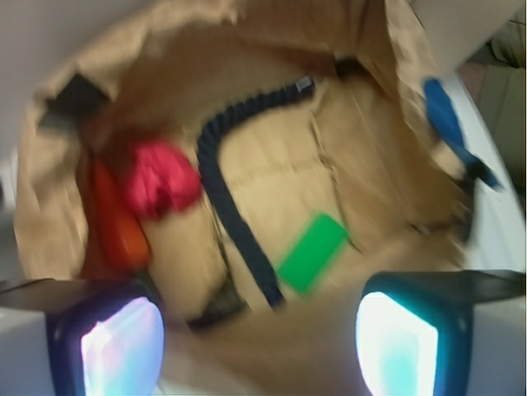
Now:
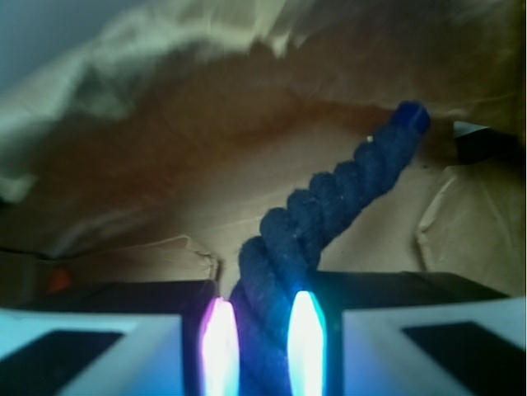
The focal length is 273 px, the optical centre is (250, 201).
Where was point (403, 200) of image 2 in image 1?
[305, 99]
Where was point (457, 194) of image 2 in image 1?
[334, 93]
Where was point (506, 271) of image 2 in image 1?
[360, 134]
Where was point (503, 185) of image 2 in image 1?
[360, 87]
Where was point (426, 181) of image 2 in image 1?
[318, 87]
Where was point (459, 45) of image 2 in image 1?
[319, 12]
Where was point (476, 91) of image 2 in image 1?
[331, 34]
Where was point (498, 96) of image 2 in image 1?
[341, 36]
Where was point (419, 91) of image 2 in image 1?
[305, 35]
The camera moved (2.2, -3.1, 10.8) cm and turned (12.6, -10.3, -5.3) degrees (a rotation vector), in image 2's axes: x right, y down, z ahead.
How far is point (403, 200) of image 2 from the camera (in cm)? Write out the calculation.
In image 1: (305, 99)
Lens distortion: small
With the camera's turn undone = (305, 99) rotated by (-12.6, 10.3, 5.3) degrees = (361, 167)
Disparity in x = 361 - 403 = -42 px
Pixels from centre = 361 - 250 = 111 px
Depth = (focal length * move right - pixels from centre * move ahead) / disparity = (273 * 2.2 - 111 * 10.8) / (-42) = (600.6 - 1198.8) / (-42) = -598.2 / (-42) = 14.2 cm
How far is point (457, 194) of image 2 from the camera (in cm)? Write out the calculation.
In image 1: (334, 93)
Lens distortion: too large to triangulate
Depth ~ 12.9 cm
